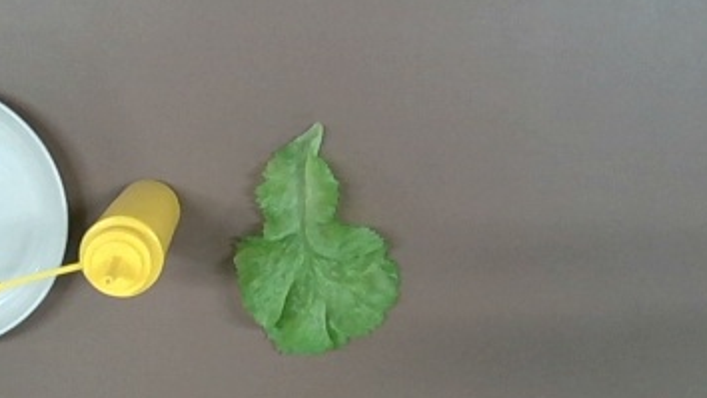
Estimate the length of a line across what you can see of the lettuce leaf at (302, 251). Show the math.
Real size ≈ 13.8 cm
Endpoints: (262, 178), (350, 338)
Size in pixels = √((350 − 262)² + (338 − 178)²) = 183 px
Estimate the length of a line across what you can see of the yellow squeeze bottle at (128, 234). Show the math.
Real size ≈ 4.5 cm
Endpoints: (103, 212), (162, 264)
Size in pixels = √((162 − 103)² + (264 − 212)²) = 79 px
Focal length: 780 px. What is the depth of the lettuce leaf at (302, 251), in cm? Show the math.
Distance from the camera = focal length × real size / size in pixels = 780 × 13.8 / 183 = 58.8 cm
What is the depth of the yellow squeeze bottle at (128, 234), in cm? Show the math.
Distance from the camera = focal length × real size / size in pixels = 780 × 4.5 / 79 = 44.4 cm
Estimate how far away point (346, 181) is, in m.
0.577
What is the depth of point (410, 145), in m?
0.573
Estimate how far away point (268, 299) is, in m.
0.564
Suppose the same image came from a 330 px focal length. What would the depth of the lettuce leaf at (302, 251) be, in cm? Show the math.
Distance from the camera = focal length × real size / size in pixels = 330 × 13.8 / 183 = 24.9 cm
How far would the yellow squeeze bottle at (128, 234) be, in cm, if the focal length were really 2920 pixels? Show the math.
Distance from the camera = focal length × real size / size in pixels = 2920 × 4.5 / 79 = 166.3 cm
